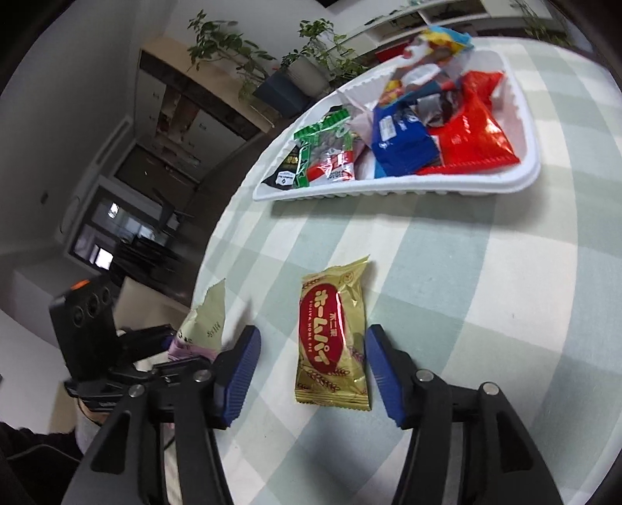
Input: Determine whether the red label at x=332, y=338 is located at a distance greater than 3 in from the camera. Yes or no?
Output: yes
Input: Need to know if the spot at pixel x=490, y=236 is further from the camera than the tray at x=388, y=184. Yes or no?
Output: no
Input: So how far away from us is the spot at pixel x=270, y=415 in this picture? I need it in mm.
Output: 145 mm
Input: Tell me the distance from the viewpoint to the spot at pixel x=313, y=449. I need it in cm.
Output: 11.1 cm
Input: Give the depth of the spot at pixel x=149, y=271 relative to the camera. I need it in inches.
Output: 111.3 in
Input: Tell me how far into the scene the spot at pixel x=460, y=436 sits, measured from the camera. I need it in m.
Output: 0.069 m
